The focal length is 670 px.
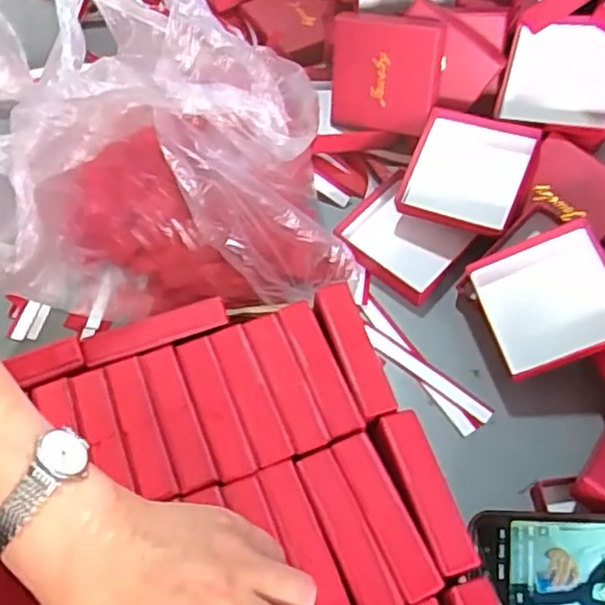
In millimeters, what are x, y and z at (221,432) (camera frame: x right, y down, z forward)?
(-47, 75, 383)

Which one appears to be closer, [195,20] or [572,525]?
[195,20]

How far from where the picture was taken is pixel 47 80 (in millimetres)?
335

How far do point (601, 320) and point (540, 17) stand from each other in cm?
25.0

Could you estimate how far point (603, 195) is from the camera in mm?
522

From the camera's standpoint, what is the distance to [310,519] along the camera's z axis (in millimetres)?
359

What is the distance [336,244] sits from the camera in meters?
0.48

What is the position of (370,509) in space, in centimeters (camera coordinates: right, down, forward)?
(3.7, 11.2, 36.0)

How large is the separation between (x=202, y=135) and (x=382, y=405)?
0.20 metres

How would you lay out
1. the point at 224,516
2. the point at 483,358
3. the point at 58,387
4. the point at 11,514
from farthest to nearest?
the point at 483,358
the point at 58,387
the point at 224,516
the point at 11,514

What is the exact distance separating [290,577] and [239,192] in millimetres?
240

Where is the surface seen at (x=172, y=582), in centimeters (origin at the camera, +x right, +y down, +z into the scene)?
(-5.5, 11.8, 28.2)

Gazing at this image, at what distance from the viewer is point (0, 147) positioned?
38.9 cm

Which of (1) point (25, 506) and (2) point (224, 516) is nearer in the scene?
(1) point (25, 506)

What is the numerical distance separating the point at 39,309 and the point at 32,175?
0.16 meters

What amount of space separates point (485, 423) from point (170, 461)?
23.5 centimetres

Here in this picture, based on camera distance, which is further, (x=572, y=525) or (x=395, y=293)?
(x=395, y=293)

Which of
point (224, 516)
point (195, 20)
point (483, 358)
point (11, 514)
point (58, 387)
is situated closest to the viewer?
point (11, 514)

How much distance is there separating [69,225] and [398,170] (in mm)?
287

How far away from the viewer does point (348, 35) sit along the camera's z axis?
0.56 m

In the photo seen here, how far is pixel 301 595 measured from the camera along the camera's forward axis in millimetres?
299

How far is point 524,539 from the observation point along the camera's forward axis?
0.42m

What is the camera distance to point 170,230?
491mm
